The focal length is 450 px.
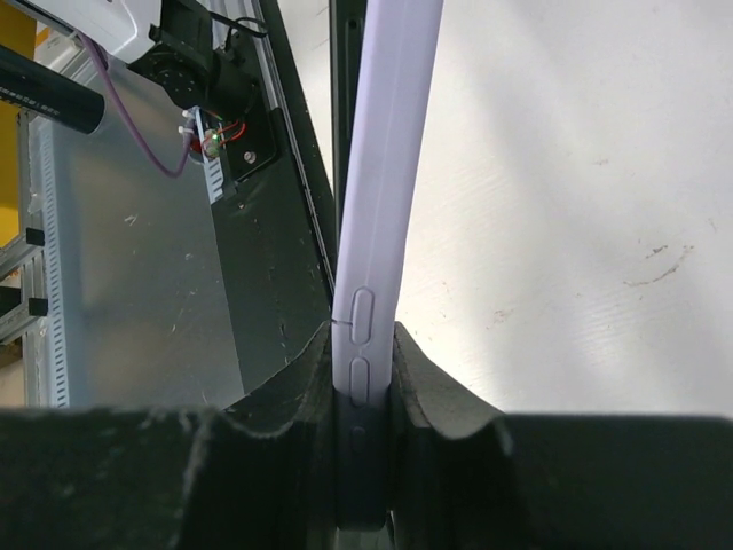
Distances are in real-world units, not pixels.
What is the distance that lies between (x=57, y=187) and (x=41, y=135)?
0.426ft

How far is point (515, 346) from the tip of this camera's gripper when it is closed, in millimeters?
228

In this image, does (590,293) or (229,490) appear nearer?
(229,490)

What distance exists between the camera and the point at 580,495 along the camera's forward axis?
0.030 m

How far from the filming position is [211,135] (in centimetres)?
54.2

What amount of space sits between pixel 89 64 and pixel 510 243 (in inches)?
29.84

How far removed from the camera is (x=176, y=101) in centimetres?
47.2

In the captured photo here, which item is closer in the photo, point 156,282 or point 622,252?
point 622,252

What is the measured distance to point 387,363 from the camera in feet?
0.300

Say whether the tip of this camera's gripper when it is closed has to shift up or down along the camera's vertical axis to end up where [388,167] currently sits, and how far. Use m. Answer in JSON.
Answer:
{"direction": "up", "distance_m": 0.038}

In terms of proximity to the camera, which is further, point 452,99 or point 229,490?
point 452,99

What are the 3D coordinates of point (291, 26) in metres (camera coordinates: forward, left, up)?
(0.517, 0.090, 0.293)

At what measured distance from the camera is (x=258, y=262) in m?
0.484

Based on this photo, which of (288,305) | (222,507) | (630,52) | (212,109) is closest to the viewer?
(222,507)

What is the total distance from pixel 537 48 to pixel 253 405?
399 mm

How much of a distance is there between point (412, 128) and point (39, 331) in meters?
0.807

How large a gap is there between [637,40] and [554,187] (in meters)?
0.125

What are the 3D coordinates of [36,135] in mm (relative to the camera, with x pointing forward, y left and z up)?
(786, 592, 254)

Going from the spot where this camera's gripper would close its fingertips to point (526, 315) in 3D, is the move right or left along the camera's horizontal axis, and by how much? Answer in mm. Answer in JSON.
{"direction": "right", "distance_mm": 123}

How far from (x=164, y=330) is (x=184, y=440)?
0.564 m

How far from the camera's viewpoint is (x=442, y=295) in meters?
0.378

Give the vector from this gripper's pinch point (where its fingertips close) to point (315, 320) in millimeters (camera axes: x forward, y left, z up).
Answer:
(288, 50, -24)

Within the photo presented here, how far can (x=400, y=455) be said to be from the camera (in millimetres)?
72

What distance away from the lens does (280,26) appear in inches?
20.74

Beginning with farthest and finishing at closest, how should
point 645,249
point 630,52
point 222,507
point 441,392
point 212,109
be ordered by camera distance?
1. point 212,109
2. point 630,52
3. point 645,249
4. point 441,392
5. point 222,507

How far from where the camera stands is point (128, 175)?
630 millimetres

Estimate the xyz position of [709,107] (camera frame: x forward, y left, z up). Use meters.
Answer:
(0.307, -0.238, 0.119)
